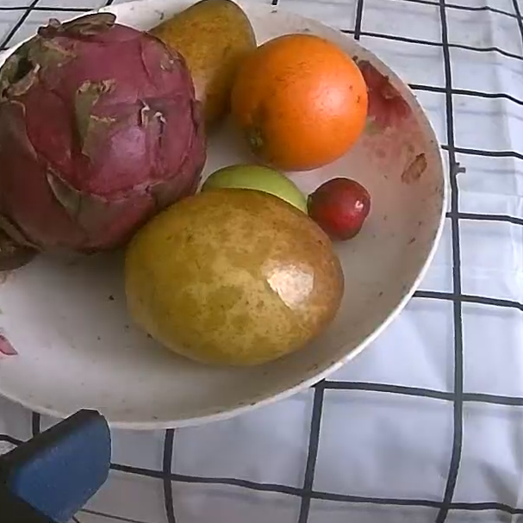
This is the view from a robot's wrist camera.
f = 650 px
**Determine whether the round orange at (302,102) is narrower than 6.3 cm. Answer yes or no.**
yes

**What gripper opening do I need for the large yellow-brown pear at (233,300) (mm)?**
58 mm

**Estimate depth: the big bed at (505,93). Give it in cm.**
30.4 cm

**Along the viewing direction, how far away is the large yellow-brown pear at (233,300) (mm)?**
169 mm

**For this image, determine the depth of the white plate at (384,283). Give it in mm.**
209 mm

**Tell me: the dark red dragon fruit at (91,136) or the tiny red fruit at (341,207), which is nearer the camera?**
the dark red dragon fruit

